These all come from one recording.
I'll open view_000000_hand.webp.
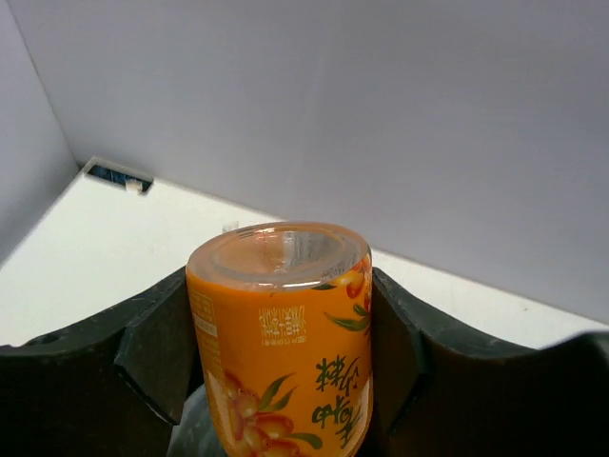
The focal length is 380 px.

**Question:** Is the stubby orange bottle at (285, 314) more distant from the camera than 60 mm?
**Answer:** Yes

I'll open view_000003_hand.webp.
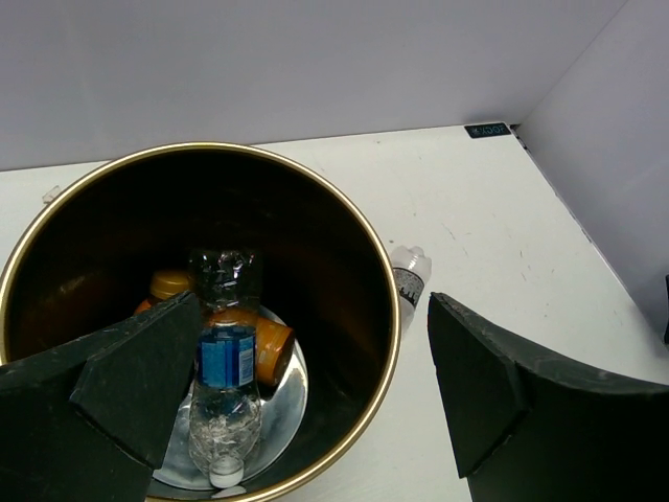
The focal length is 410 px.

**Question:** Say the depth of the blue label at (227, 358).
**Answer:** 354 mm

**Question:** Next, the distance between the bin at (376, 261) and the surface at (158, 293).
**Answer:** 199 mm

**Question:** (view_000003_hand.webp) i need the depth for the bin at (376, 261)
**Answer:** 272 mm

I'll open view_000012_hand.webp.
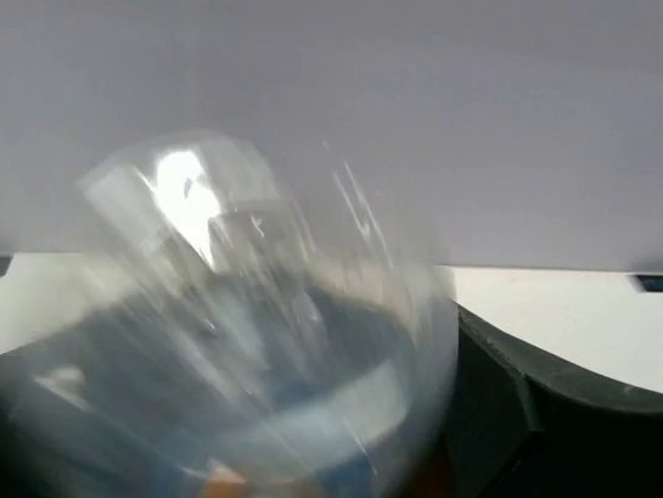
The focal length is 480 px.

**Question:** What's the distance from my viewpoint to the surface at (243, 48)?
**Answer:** 413 mm

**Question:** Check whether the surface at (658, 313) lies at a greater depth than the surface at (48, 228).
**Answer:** Yes

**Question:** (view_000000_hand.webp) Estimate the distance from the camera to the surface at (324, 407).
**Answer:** 110 mm

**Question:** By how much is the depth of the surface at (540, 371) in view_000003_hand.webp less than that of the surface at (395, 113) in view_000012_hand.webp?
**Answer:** 406 mm

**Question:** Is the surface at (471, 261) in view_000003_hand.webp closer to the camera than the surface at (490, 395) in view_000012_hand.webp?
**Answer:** No

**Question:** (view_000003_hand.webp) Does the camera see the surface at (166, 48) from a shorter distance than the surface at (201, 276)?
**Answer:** No

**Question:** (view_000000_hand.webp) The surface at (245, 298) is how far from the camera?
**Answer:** 100 mm

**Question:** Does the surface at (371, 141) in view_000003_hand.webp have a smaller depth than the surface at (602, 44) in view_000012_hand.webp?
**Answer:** No

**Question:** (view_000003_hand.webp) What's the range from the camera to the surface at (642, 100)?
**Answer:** 673 mm

